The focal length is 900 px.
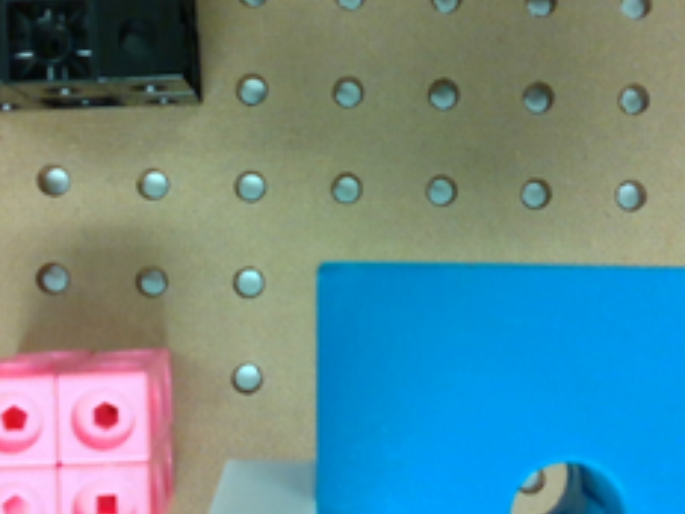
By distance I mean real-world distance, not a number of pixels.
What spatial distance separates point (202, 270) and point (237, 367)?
0.090ft

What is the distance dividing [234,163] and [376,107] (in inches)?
1.58

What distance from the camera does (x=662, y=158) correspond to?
0.244m

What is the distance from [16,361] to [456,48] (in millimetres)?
135

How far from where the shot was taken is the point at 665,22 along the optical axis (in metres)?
0.244

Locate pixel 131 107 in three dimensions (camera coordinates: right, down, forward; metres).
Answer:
(-0.055, -0.039, 0.234)

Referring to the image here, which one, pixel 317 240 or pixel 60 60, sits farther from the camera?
pixel 317 240

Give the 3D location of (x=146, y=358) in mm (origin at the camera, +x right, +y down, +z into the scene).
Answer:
(-48, 25, 219)

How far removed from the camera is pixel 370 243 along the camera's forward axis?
0.240 meters

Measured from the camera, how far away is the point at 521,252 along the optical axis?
0.242 meters

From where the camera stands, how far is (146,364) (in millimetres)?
208

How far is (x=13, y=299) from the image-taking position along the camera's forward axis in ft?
0.768

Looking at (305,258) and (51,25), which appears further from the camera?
(305,258)

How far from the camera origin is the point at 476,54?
0.240 meters

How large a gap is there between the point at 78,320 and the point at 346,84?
9.4 cm

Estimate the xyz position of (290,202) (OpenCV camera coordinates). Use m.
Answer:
(-0.014, -0.014, 0.238)

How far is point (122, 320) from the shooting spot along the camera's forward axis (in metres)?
0.236

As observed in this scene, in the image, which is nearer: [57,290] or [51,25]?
[51,25]

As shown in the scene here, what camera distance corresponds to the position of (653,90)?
0.244 metres

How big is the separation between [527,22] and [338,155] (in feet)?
0.200
